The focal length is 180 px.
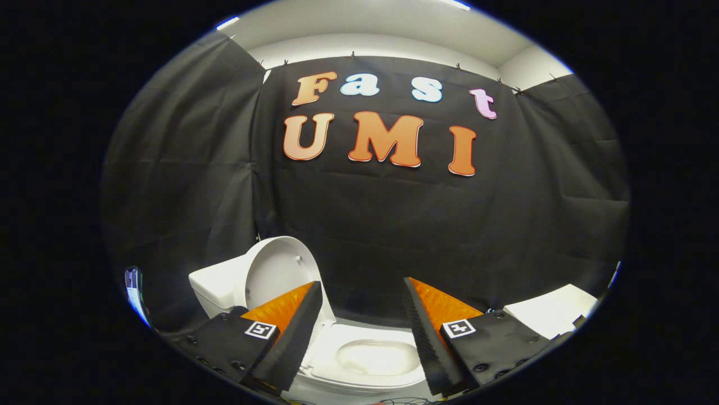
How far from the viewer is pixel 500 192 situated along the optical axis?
880 mm

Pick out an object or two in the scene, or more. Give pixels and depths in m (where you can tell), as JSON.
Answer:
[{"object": "pale ceiling", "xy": [382, 22]}, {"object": "toilet seat", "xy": [337, 350]}, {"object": "square black-and-white marker", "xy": [262, 329], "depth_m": 0.062}, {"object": "matching marker", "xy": [459, 327]}, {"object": "toilet lid", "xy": [276, 269]}, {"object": "tank", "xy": [216, 283]}]

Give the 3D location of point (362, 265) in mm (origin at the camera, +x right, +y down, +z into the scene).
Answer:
(-15, 363, 1017)

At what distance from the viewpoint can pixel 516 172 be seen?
0.846m

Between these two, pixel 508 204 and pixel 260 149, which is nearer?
pixel 508 204

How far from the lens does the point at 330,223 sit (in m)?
1.028

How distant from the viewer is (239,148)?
916mm

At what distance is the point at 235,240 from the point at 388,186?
947mm

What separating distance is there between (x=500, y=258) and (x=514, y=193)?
0.479 metres

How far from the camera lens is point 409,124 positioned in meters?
0.916

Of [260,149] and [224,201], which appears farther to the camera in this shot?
[260,149]

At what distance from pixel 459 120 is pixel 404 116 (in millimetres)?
349

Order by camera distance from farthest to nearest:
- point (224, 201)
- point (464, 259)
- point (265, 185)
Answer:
point (265, 185) → point (464, 259) → point (224, 201)

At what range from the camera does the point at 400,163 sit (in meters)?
0.942

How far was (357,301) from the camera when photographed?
3.426ft

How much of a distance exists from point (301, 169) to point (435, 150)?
0.782 m

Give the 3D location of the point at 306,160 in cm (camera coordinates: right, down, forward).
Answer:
(-34.6, -34.2, 102.2)

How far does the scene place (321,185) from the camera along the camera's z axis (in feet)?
3.340
